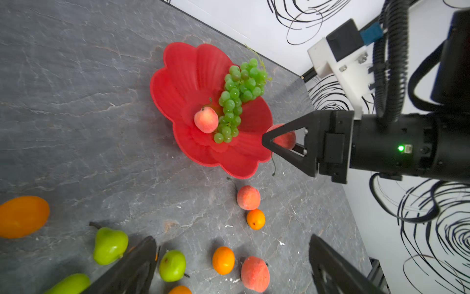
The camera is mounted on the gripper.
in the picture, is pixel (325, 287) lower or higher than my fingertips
Lower.
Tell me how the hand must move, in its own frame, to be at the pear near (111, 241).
12.3 cm to the left / 6.6 cm down / 4.7 cm forward.
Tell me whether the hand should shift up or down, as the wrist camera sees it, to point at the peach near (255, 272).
Down.
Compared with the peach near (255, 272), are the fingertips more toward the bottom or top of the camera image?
Top.
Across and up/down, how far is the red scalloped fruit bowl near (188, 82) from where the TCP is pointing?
8.5 cm to the left / 5.1 cm up.
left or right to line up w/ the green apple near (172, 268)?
Left.
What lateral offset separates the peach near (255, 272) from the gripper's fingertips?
3.3 cm to the right.
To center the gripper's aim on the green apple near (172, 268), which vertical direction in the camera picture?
Down.
